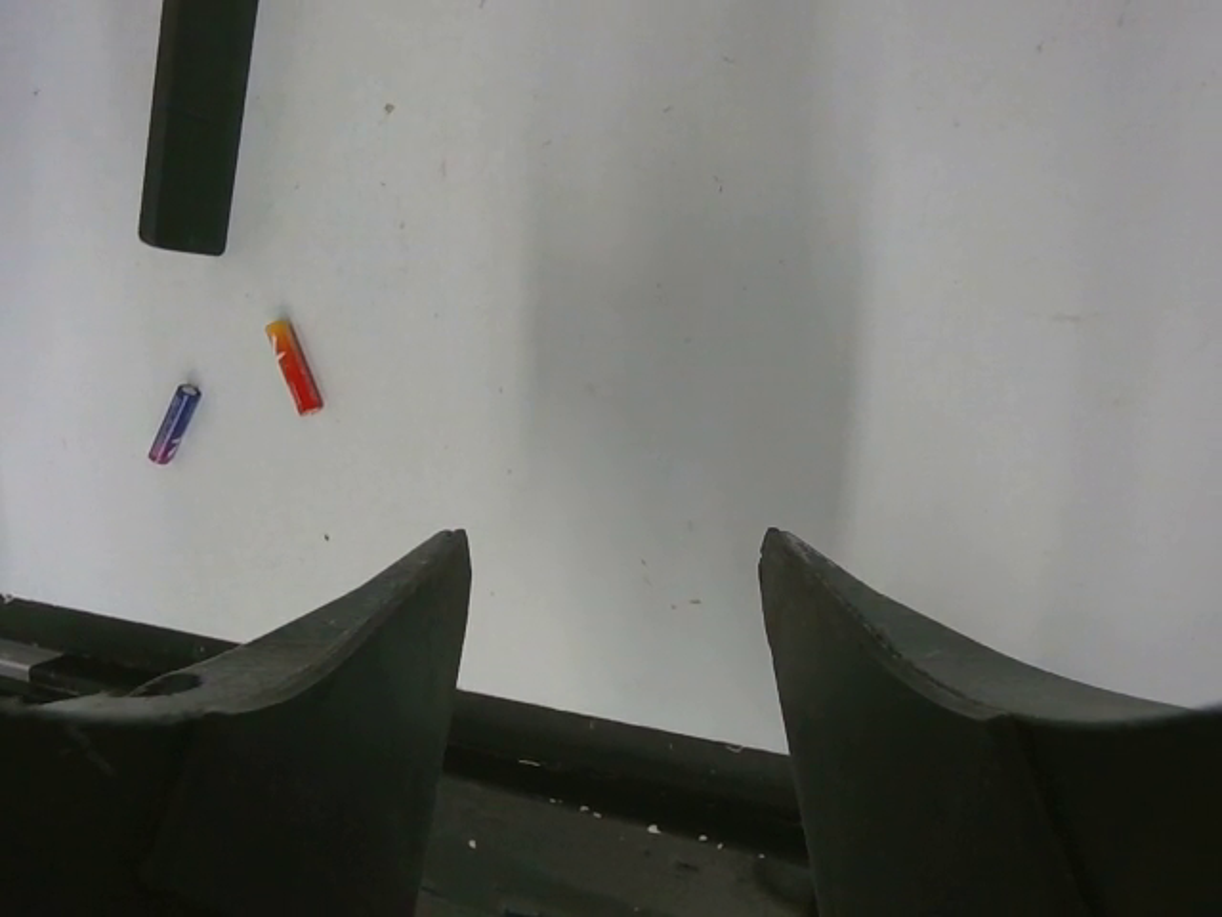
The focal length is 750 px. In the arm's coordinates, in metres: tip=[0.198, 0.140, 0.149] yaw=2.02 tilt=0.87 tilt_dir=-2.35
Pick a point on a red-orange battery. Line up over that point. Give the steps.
Red-orange battery: at (281, 335)
Spot straight below the gripper: (756, 480)
Gap right in the picture ≈ -0.208 m
Gap up in the picture ≈ 0.059 m
Picture right, in the arm's axes = (cos(yaw), sin(yaw)) = (cos(2.02), sin(2.02)) = (-0.434, 0.901)
Picture up, in the arm's axes = (-sin(yaw), cos(yaw)) = (-0.901, -0.434)
Move = gap right · picture right + gap up · picture up = -0.208 · (-0.434, 0.901) + 0.059 · (-0.901, -0.434) = (0.037, -0.213) m
Goal = tip + move = (0.198, 0.140) + (0.037, -0.213) = (0.235, -0.073) m
Distance to move = √(0.037² + (-0.213)²) = 0.216 m
Lined up before moving (within 0.02 m)? 0.216 ≥ 0.02, so no
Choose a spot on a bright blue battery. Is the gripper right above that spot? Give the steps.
Bright blue battery: at (184, 400)
Spot straight below the gripper: (756, 480)
Gap right in the picture ≈ -0.272 m
Gap up in the picture ≈ 0.031 m
Picture right, in the arm's axes = (cos(yaw), sin(yaw)) = (cos(2.02), sin(2.02)) = (-0.434, 0.901)
Picture up, in the arm's axes = (-sin(yaw), cos(yaw)) = (-0.901, -0.434)
Move = gap right · picture right + gap up · picture up = -0.272 · (-0.434, 0.901) + 0.031 · (-0.901, -0.434) = (0.090, -0.259) m
Goal = tip + move = (0.198, 0.140) + (0.090, -0.259) = (0.288, -0.119) m
Distance to move = √(0.090² + (-0.259)²) = 0.274 m
Lined up (within 0.02 m)? 0.274 ≥ 0.02, so no
